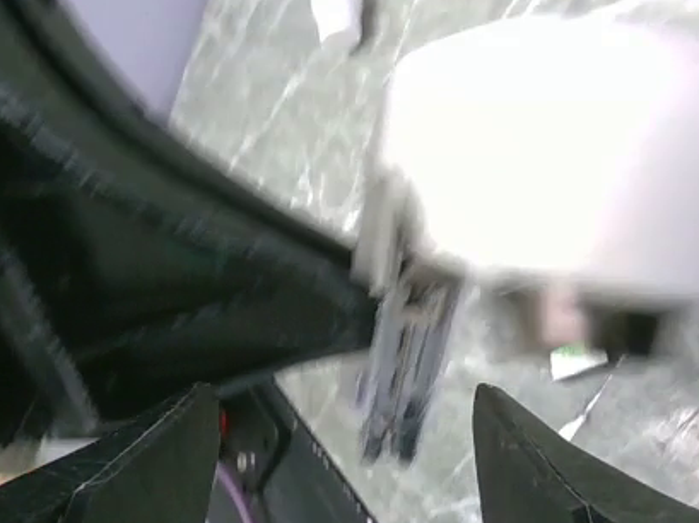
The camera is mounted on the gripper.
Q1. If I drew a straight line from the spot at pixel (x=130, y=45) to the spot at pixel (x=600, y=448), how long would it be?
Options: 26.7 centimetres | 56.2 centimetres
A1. 56.2 centimetres

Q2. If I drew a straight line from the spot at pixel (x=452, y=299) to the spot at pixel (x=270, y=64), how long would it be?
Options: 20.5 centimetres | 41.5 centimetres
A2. 41.5 centimetres

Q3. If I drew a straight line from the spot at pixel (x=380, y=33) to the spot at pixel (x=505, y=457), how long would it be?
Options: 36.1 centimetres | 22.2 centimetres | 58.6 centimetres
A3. 36.1 centimetres

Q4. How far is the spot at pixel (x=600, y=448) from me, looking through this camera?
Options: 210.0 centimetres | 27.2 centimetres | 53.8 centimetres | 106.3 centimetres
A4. 27.2 centimetres

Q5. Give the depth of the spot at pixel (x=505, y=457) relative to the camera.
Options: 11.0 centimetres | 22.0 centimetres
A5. 11.0 centimetres

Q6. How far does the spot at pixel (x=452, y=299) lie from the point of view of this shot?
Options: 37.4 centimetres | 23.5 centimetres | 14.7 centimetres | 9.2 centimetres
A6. 14.7 centimetres

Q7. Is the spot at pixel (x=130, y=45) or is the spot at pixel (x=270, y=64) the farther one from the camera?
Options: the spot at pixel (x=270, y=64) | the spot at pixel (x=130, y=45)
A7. the spot at pixel (x=130, y=45)

